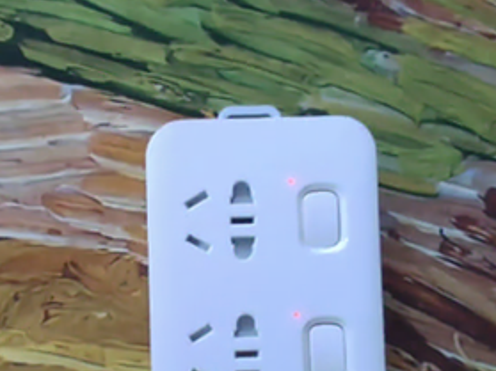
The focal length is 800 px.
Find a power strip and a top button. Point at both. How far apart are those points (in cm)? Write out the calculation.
Power strip: at (260, 178), depth ≈ 25.4 cm
Top button: at (320, 201), depth ≈ 25.4 cm
Gap in the image plane ≈ 2.0 cm
Depth gap = 25.4 − 25.4 = 0.0 cm
Distance = √(gap in the image plane² + depth gap²) = √(2.0² + 0.0²) = 2.0 cm
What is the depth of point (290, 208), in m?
0.253
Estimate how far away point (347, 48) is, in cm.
28.3
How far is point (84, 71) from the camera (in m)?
0.282
